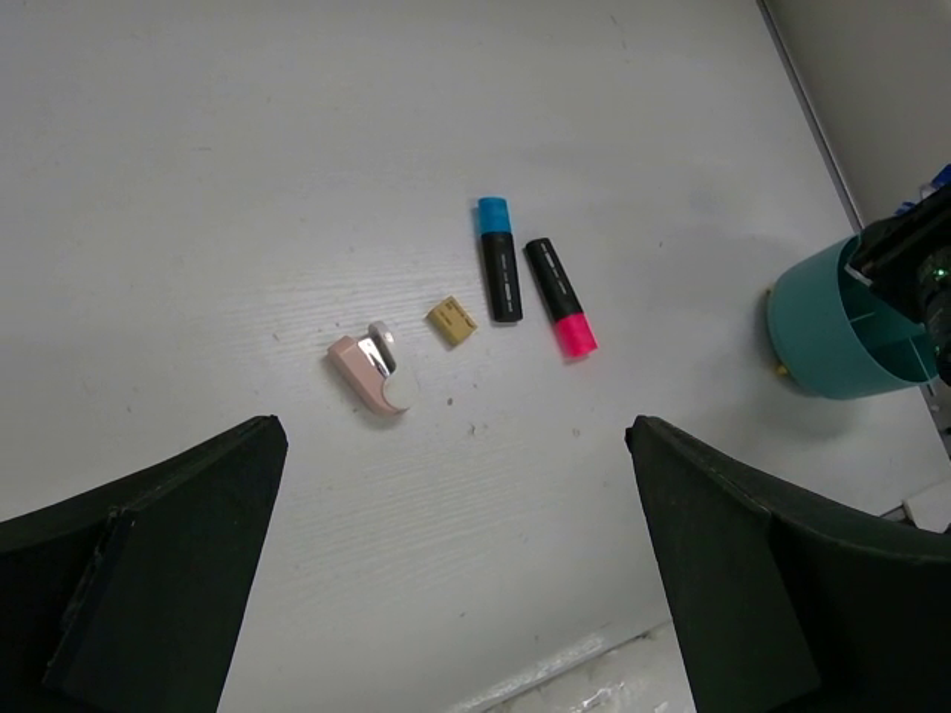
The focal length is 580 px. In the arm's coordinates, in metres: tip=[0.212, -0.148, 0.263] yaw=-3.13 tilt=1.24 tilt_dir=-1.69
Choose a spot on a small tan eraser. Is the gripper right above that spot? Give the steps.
Small tan eraser: at (448, 315)
Spot straight below the gripper: (323, 509)
Gap right in the image ≈ 0.078 m
Gap up in the image ≈ 0.143 m
Image right, in the arm's axes = (cos(yaw), sin(yaw)) = (cos(-3.13), sin(-3.13)) = (-1.000, -0.012)
Image up, in the arm's axes = (-sin(yaw), cos(yaw)) = (0.012, -1.000)
Move = gap right × image right + gap up × image up = 0.078 × (-1.000, -0.012) + 0.143 × (0.012, -1.000) = (-0.076, -0.144) m
New position = tip + move = (0.212, -0.148) + (-0.076, -0.144) = (0.136, -0.292) m
Distance to move = √((-0.076)² + (-0.144)²) = 0.163 m
Lined up (within 0.02 m)? 0.163 ≥ 0.02, so no
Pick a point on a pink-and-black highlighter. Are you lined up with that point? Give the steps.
Pink-and-black highlighter: at (572, 330)
Spot straight below the gripper: (323, 509)
Gap right in the image ≈ 0.185 m
Gap up in the image ≈ 0.147 m
Image right, in the arm's axes = (cos(yaw), sin(yaw)) = (cos(-3.13), sin(-3.13)) = (-1.000, -0.012)
Image up, in the arm's axes = (-sin(yaw), cos(yaw)) = (0.012, -1.000)
Move = gap right × image right + gap up × image up = 0.185 × (-1.000, -0.012) + 0.147 × (0.012, -1.000) = (-0.183, -0.149) m
New position = tip + move = (0.212, -0.148) + (-0.183, -0.149) = (0.029, -0.297) m
Distance to move = √((-0.183)² + (-0.149)²) = 0.236 m
Lined up (within 0.02 m)? 0.236 ≥ 0.02, so no
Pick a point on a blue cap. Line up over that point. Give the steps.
Blue cap: at (494, 208)
Spot straight below the gripper: (323, 509)
Gap right in the image ≈ 0.113 m
Gap up in the image ≈ 0.241 m
Image right, in the arm's axes = (cos(yaw), sin(yaw)) = (cos(-3.13), sin(-3.13)) = (-1.000, -0.012)
Image up, in the arm's axes = (-sin(yaw), cos(yaw)) = (0.012, -1.000)
Move = gap right × image right + gap up × image up = 0.113 × (-1.000, -0.012) + 0.241 × (0.012, -1.000) = (-0.110, -0.242) m
New position = tip + move = (0.212, -0.148) + (-0.110, -0.242) = (0.102, -0.390) m
Distance to move = √((-0.110)² + (-0.242)²) = 0.266 m
Lined up to begin with (within 0.02 m)? 0.266 ≥ 0.02, so no
